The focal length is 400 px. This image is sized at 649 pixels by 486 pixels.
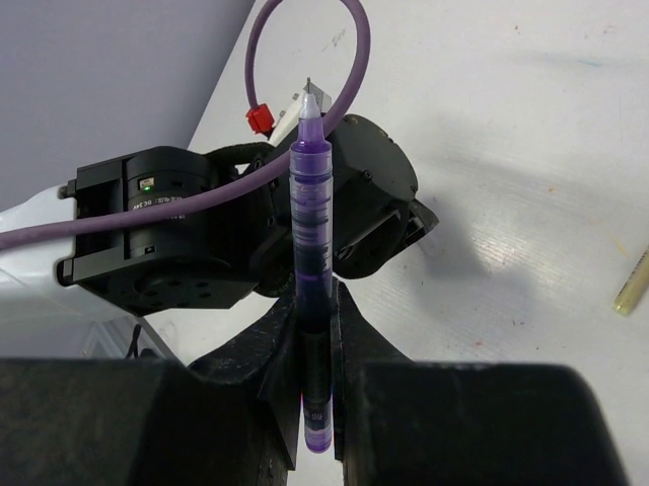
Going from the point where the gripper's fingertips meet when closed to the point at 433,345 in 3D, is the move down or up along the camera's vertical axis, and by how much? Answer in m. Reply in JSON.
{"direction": "down", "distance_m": 0.081}

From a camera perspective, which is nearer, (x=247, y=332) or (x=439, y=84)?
(x=247, y=332)

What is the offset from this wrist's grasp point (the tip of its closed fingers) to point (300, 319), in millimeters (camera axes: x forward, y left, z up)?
(-47, 3, -2)

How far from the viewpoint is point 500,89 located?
39.9cm

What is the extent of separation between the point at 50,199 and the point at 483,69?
0.404 m

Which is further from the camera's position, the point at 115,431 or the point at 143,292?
the point at 143,292

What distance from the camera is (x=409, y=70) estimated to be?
0.471m

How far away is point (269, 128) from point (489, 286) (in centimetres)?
24.0

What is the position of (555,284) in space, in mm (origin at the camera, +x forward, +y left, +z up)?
(331, -186, -36)

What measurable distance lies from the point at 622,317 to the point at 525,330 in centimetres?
6.9

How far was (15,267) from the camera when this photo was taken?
181 mm

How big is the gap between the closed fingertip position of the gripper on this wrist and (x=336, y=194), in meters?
0.063

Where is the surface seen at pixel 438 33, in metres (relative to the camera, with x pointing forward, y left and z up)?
(0.459, -0.123, 0.240)

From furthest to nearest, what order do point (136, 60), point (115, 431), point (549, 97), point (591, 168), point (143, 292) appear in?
point (136, 60)
point (549, 97)
point (591, 168)
point (143, 292)
point (115, 431)

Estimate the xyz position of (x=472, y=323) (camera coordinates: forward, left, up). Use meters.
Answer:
(0.364, -0.128, -0.076)

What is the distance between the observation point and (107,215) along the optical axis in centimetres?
17.9

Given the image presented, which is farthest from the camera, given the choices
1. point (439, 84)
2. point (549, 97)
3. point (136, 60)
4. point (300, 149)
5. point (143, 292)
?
point (136, 60)

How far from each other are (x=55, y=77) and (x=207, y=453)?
0.727 meters

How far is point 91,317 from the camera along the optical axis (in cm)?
20.4

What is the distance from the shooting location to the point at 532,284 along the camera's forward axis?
0.341 meters

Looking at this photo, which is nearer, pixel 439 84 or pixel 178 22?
pixel 439 84

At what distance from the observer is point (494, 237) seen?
14.53 inches

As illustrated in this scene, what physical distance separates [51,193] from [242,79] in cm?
53.4

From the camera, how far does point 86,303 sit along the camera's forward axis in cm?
19.0

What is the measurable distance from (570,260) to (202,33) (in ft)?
2.278

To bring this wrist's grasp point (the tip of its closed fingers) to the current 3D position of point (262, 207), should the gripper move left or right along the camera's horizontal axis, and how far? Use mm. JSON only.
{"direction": "left", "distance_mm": 32}

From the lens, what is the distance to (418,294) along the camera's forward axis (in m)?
0.400
